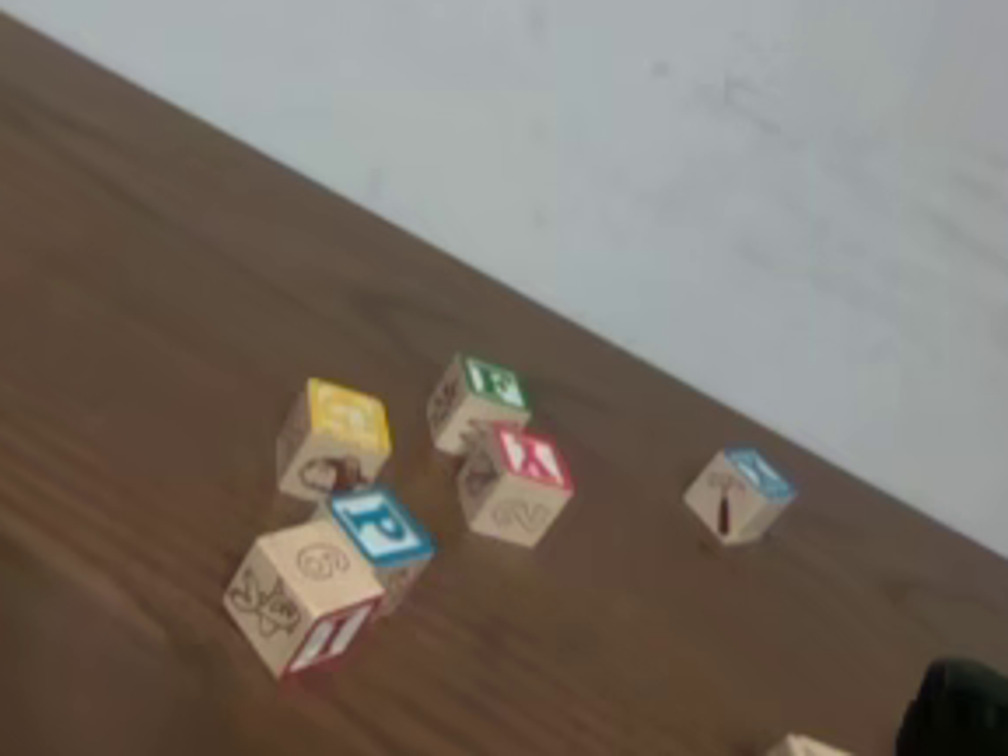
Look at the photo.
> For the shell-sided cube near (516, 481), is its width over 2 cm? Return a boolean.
True
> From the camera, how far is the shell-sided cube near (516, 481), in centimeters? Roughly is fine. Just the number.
42
